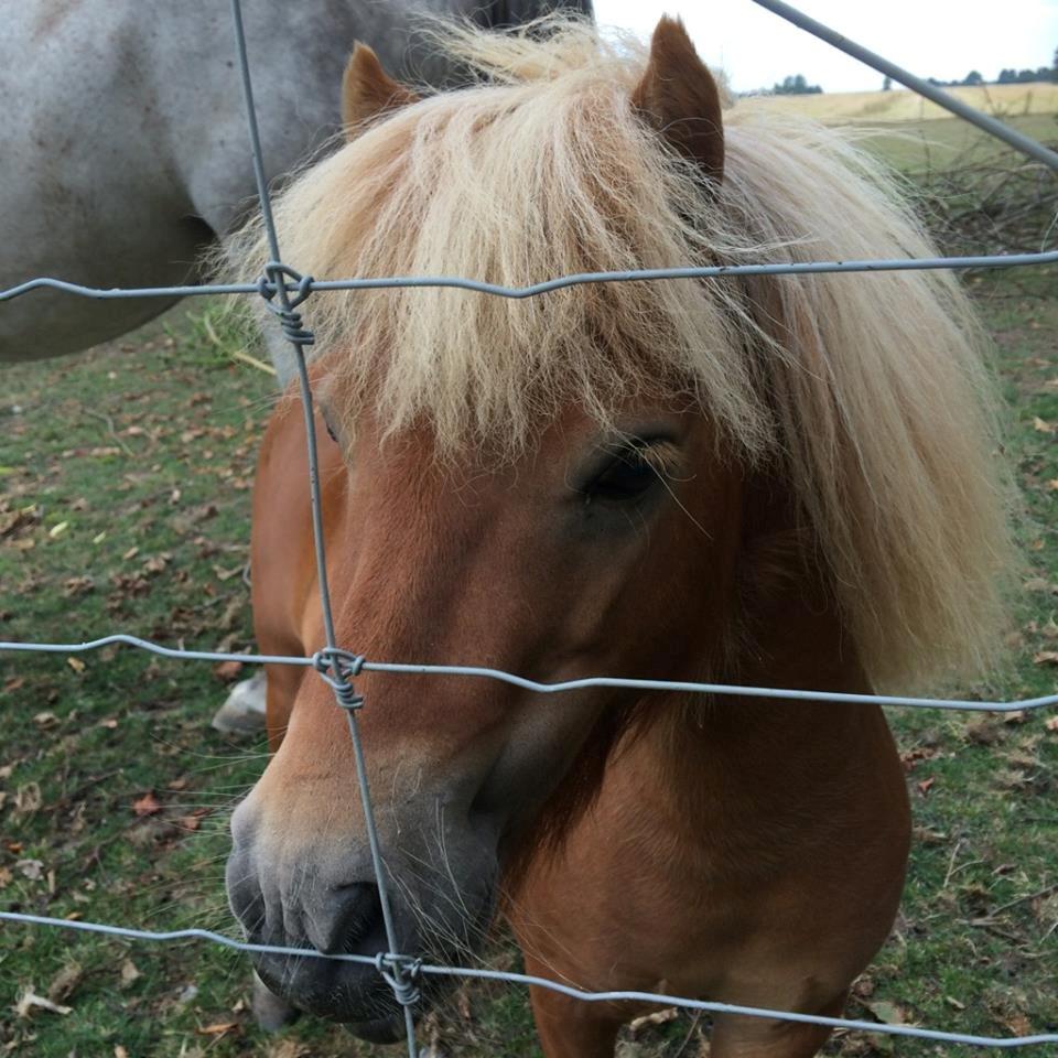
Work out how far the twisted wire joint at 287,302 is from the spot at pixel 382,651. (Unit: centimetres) approximately 15.5 cm
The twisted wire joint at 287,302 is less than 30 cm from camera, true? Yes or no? no
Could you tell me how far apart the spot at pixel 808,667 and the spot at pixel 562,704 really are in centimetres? approximately 17.9 cm
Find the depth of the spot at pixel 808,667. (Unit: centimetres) approximately 81.1 cm
